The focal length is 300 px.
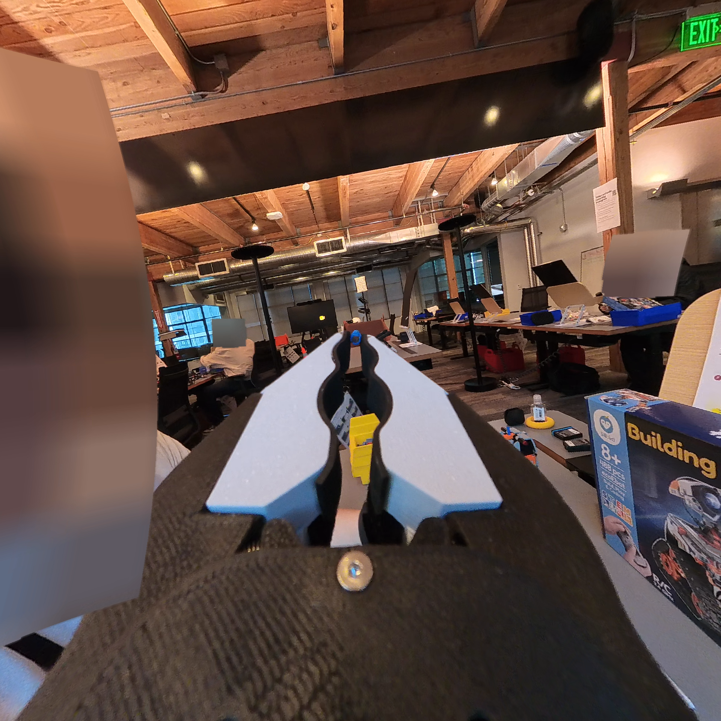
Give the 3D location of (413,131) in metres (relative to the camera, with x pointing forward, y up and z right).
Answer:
(2.715, 2.051, 0.474)

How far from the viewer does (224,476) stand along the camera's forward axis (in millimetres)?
70

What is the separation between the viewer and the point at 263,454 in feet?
0.246

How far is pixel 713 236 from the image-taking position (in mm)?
4983

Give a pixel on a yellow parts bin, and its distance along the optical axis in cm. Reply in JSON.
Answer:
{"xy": [362, 448], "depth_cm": 69.3}

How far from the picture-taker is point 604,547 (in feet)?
1.455

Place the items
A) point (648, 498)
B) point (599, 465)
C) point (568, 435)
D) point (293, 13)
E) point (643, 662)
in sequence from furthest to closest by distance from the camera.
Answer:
point (293, 13) > point (568, 435) > point (599, 465) > point (648, 498) > point (643, 662)

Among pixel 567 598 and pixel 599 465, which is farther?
pixel 599 465

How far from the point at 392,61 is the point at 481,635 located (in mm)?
3707

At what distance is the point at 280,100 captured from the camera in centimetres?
267.7

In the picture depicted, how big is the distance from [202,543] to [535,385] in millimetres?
3786

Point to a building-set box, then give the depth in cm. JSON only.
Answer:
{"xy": [663, 487], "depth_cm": 33.2}

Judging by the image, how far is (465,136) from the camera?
8.969 feet

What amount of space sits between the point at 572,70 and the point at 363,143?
76.75 inches

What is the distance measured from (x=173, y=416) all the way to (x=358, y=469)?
2258mm

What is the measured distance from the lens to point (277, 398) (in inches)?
3.68

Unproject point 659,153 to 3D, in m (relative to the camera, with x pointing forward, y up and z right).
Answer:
(4.643, 3.173, 4.597)

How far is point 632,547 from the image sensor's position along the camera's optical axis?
1.308 feet

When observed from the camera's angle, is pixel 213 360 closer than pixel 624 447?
No
